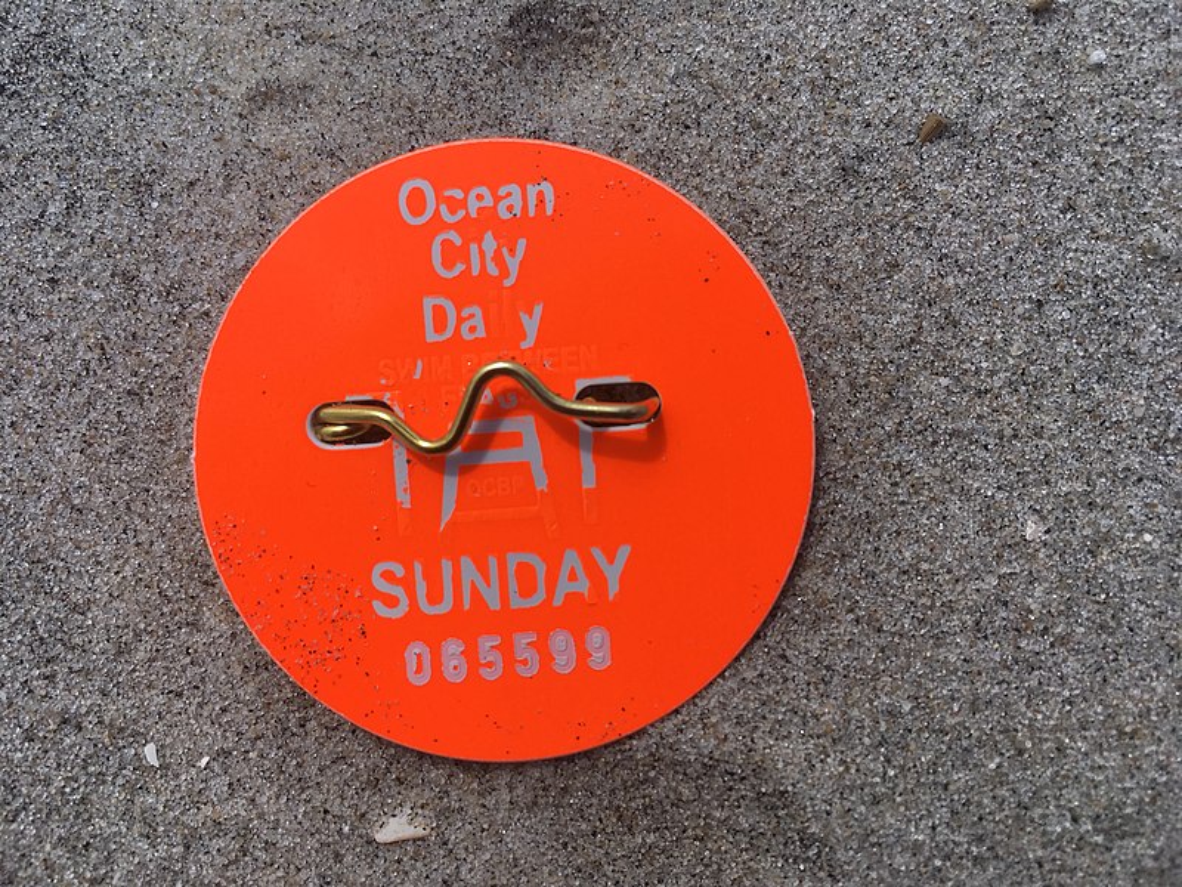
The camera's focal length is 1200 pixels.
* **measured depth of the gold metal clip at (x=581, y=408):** 8.4 cm.
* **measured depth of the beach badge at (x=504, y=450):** 8.8 cm.
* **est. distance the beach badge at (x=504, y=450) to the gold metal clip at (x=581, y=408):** 0.7 cm.
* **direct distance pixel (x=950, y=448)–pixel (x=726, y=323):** 2.0 cm.
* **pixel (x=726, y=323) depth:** 8.8 cm.
